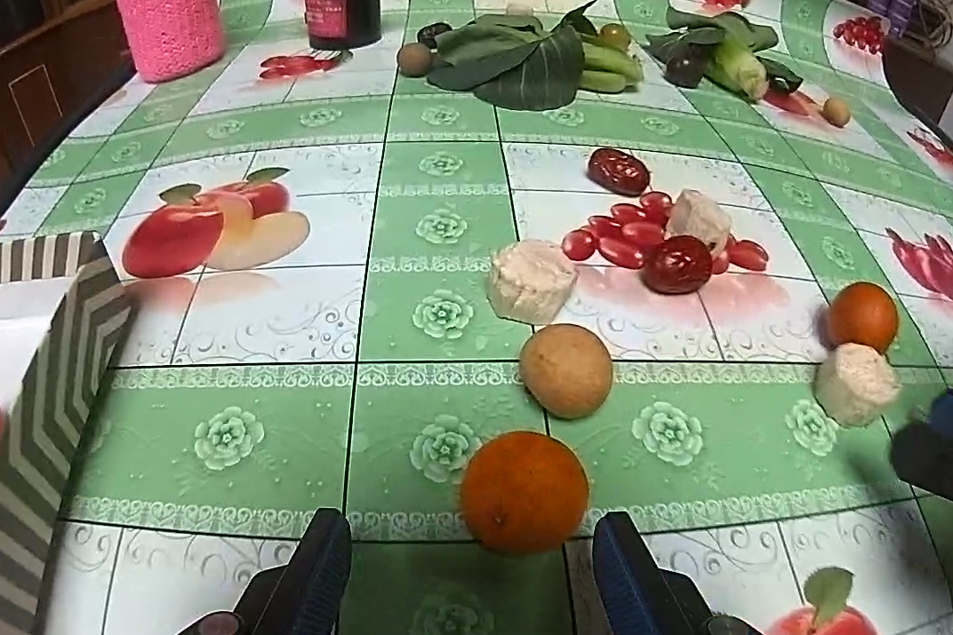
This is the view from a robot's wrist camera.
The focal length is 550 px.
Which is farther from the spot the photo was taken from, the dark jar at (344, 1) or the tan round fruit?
the dark jar
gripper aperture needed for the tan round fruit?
0.028m
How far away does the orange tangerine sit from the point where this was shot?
0.123m
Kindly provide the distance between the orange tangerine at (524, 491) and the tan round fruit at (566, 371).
0.041m
